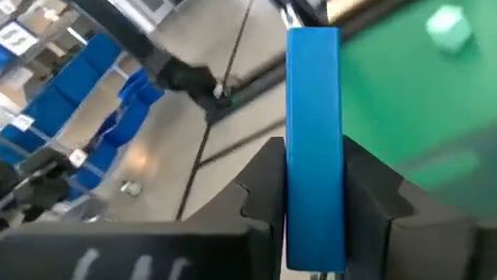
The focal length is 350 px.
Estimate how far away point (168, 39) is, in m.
5.070
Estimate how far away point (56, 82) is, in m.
2.720
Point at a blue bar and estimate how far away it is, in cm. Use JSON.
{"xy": [312, 143], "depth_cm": 8.6}
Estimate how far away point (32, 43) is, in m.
2.607
